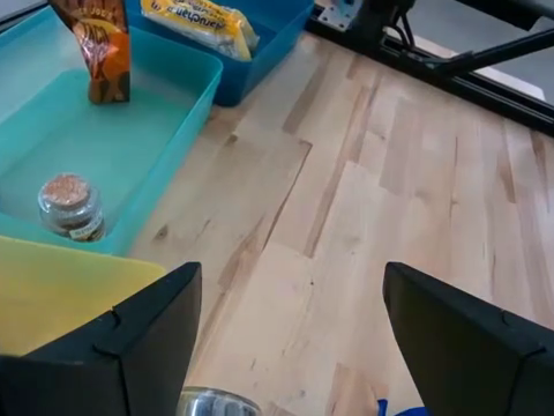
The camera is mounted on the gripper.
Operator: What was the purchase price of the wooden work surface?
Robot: The photo cannot show that.
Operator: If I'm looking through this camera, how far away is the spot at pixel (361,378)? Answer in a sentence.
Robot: The distance between the lens and the spot at pixel (361,378) is 283 mm.
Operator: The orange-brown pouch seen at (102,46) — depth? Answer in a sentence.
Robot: The distance from the camera to the orange-brown pouch seen at (102,46) comes out to 352 mm.
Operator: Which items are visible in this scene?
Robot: In view are a wooden surface, teal, blue and yellow containers, an orange and brown package, a yellow package, a small clear jar, a shiny metallic object, a partly visible blue item, black framework and the black gripper fingers.
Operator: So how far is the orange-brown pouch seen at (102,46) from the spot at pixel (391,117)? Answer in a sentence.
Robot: The actual distance between the orange-brown pouch seen at (102,46) and the spot at pixel (391,117) is close to 377 mm.
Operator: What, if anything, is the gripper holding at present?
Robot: Nothing; it is empty.
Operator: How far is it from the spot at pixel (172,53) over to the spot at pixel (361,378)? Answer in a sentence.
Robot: The distance from the spot at pixel (172,53) to the spot at pixel (361,378) is 358 mm.
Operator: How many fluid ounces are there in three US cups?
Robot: Three US cups contain 24 US fluid ounces.
